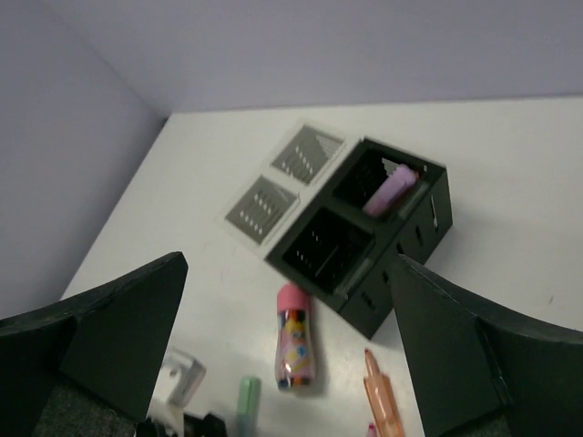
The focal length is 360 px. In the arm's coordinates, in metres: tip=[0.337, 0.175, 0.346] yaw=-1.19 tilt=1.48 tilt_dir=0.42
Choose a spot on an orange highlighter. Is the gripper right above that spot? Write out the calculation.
Orange highlighter: at (377, 384)
Where the gripper would land: (415, 384)
Error right in the image ≈ -0.040 m
Error up in the image ≈ 0.000 m
Image right, in the arm's axes = (cos(yaw), sin(yaw)) = (cos(-1.19), sin(-1.19)) = (0.372, -0.928)
Image up, in the arm's axes = (-sin(yaw), cos(yaw)) = (0.928, 0.372)
Move = error right × image right + error up × image up = -0.040 × (0.372, -0.928) + 0.000 × (0.928, 0.372) = (-0.015, 0.037) m
Goal = tip + move = (0.337, 0.175) + (-0.015, 0.037) = (0.322, 0.212) m
Length of the move = √((-0.015)² + 0.037²) = 0.040 m
Lined up (within 0.02 m)? 0.040 ≥ 0.02, so no
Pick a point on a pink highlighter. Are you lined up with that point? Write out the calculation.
Pink highlighter: at (402, 179)
Where the gripper would land: (415, 384)
Error right in the image ≈ 0.038 m, ignoring height (the point only appears left of the landing spot because of the viewpoint)
Error up in the image ≈ 0.173 m
Image right, in the arm's axes = (cos(yaw), sin(yaw)) = (cos(-1.19), sin(-1.19)) = (0.372, -0.928)
Image up, in the arm's axes = (-sin(yaw), cos(yaw)) = (0.928, 0.372)
Move = error right × image right + error up × image up = 0.038 × (0.372, -0.928) + 0.173 × (0.928, 0.372) = (0.175, 0.029) m
Goal = tip + move = (0.337, 0.175) + (0.175, 0.029) = (0.512, 0.204) m
Length of the move = √(0.175² + 0.029²) = 0.177 m
Lined up (within 0.02 m)? 0.177 ≥ 0.02, so no
